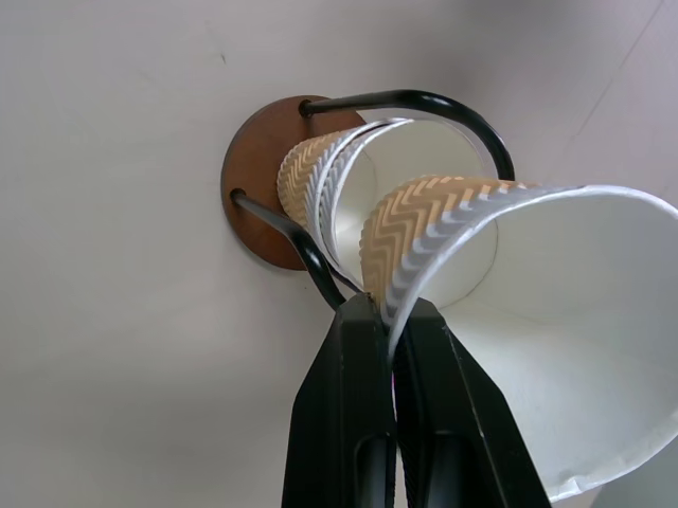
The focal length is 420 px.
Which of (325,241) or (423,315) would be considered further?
(325,241)

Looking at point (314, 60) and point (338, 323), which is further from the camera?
point (314, 60)

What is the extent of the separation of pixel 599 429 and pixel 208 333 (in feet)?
0.721

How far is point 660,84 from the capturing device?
1.338ft

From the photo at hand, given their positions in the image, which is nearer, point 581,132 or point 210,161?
point 210,161

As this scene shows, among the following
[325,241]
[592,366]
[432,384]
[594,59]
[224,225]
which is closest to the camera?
[432,384]

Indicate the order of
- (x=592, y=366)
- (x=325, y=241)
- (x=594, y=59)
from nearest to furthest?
(x=592, y=366) < (x=325, y=241) < (x=594, y=59)

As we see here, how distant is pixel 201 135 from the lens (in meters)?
0.227

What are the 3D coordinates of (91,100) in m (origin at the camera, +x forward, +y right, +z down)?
(0.202, -0.119, -0.076)

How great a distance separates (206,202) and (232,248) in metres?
0.033

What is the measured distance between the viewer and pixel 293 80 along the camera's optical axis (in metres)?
0.241

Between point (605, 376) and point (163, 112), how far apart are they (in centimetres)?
22.1

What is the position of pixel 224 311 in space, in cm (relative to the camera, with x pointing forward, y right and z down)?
(26.5, -7.0, 3.7)

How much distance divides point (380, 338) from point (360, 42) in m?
0.228

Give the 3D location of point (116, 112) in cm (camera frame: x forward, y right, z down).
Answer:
(20.8, -11.0, -7.1)

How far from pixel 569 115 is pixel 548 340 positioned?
12.41 inches

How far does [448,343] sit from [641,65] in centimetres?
45.5

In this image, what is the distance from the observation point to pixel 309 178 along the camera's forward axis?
0.592ft

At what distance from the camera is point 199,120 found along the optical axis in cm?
22.5

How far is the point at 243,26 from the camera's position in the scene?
8.77 inches

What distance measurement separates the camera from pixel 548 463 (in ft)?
0.300

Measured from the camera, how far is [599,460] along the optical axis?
0.091 meters

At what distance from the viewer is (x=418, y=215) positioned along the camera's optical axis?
0.089 m
